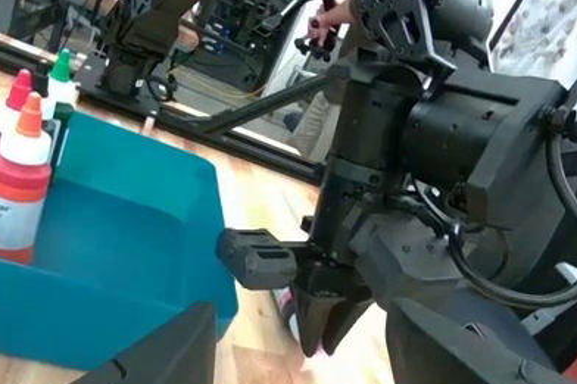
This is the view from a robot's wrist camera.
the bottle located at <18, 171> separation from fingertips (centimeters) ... 24.4
